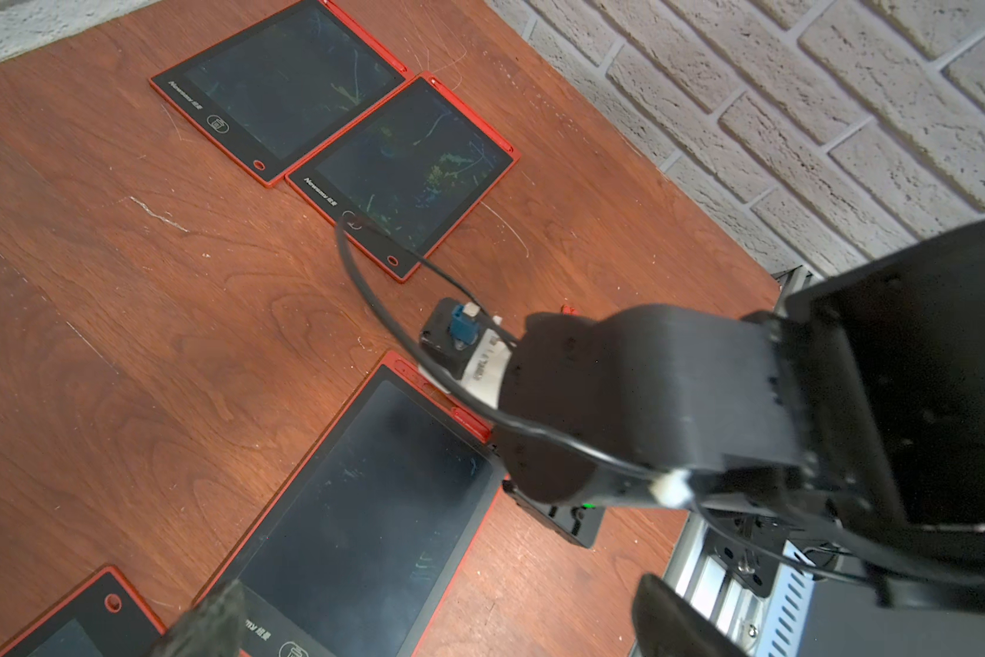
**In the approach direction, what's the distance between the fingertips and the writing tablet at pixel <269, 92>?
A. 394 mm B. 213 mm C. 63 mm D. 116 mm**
A

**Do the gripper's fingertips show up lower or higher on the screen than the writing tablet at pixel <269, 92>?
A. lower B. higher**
A

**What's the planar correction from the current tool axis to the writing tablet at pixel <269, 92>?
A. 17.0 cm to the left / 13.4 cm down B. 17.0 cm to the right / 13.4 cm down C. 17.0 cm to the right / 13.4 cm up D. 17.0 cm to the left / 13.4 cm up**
D

